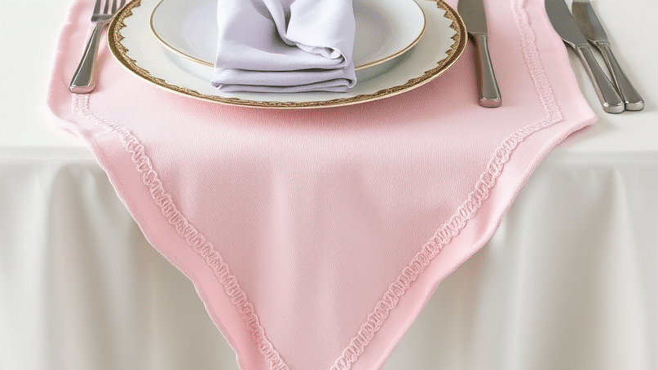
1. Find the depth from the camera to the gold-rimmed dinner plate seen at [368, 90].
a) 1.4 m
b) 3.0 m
a
